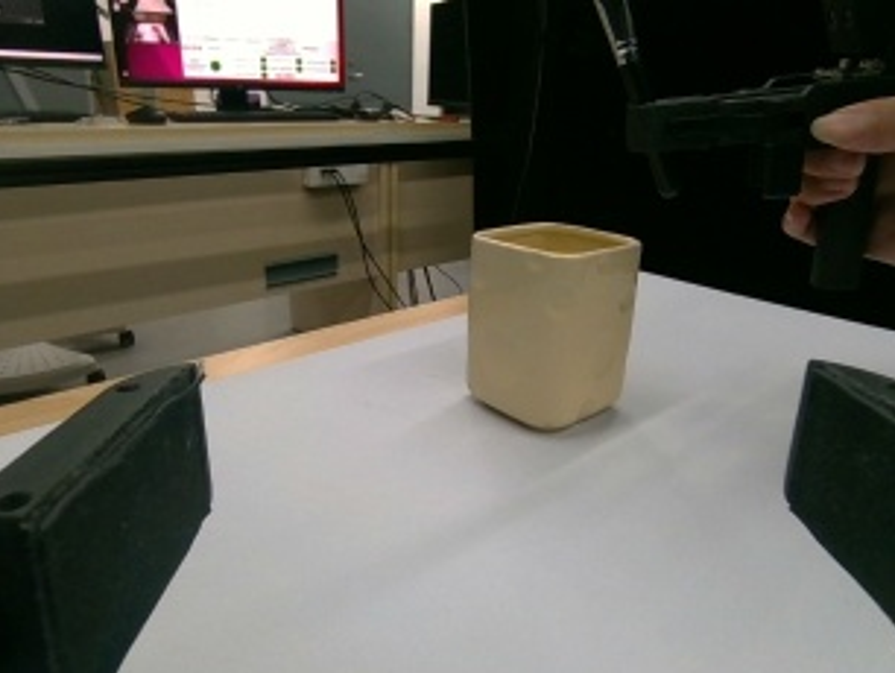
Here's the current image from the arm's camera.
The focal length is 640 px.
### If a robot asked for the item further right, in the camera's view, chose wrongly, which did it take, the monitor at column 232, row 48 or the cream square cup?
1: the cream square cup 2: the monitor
2

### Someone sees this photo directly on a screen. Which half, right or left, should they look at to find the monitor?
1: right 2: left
2

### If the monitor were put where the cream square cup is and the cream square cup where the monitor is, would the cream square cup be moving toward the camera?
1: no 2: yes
1

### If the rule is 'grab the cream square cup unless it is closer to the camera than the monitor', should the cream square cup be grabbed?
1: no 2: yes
1

